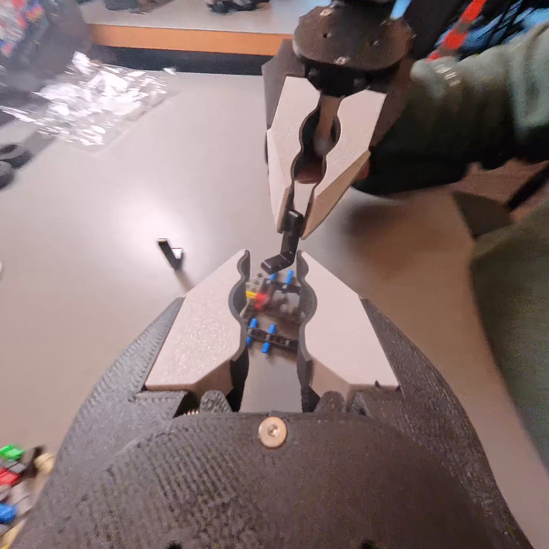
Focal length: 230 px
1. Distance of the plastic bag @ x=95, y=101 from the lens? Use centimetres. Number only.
37.8
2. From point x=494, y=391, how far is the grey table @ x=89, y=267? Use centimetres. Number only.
36.4
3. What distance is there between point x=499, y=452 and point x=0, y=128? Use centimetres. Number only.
71.0
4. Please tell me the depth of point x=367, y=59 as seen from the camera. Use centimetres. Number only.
14.5
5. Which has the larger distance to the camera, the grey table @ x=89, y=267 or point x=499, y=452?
grey table @ x=89, y=267
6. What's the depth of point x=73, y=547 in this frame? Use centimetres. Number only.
3.6
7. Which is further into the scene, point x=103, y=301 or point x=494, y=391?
point x=103, y=301
